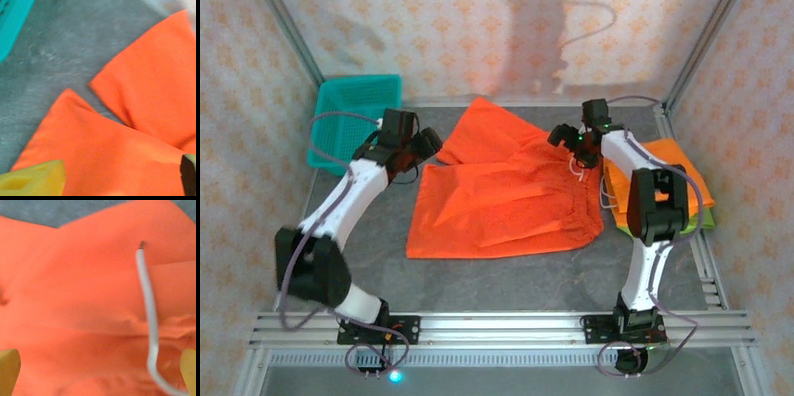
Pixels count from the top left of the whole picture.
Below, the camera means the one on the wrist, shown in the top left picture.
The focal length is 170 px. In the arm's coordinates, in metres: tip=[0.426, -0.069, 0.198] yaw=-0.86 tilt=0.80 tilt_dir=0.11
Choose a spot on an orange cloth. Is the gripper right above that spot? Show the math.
Orange cloth: pixel (156, 104)
Where the gripper would land: (63, 144)
Error right in the picture ≈ 0.164 m
Error up in the picture ≈ 0.066 m
Picture right, in the arm's axes = (cos(yaw), sin(yaw)) = (cos(-0.86), sin(-0.86)) = (0.652, -0.758)
Picture up, in the arm's axes = (-sin(yaw), cos(yaw)) = (0.758, 0.652)
Move = error right × picture right + error up × picture up = 0.164 × (0.652, -0.758) + 0.066 × (0.758, 0.652) = (0.157, -0.081) m
Goal = tip + move = (0.426, -0.069) + (0.157, -0.081) = (0.583, -0.150) m
Length of the move = √(0.157² + (-0.081)²) = 0.177 m
Lined up (within 0.02 m)? 0.177 ≥ 0.02, so no
